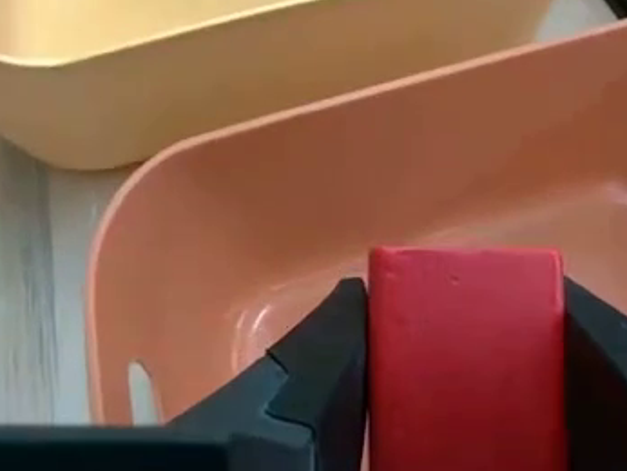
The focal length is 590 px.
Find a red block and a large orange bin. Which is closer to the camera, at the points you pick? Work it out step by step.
Red block: at (466, 332), depth ~ 8.7 cm
Large orange bin: at (602, 144), depth ~ 21.8 cm
Compare the depths: 8.7 < 21.8
Answer: red block
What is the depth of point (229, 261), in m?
0.190
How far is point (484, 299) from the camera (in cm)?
8.8
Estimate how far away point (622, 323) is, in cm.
8.4
